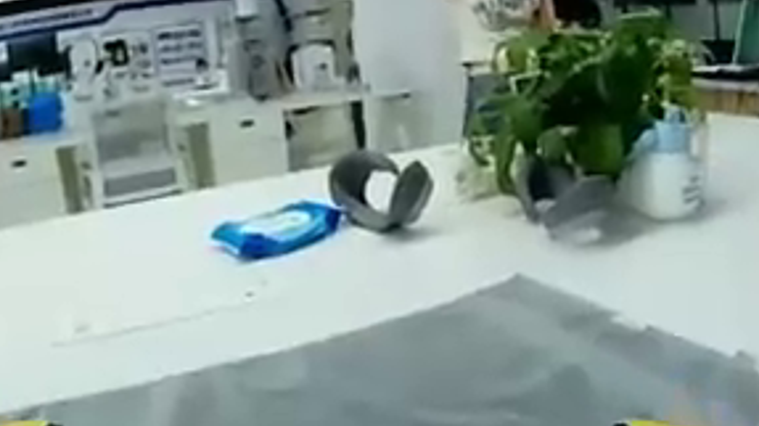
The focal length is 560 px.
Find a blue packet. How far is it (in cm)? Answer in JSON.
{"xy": [268, 234], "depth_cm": 77.0}
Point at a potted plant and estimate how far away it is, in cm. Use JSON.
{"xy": [585, 93], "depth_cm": 72.8}
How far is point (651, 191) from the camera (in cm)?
71.6
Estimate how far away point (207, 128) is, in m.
2.87
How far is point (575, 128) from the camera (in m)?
0.75
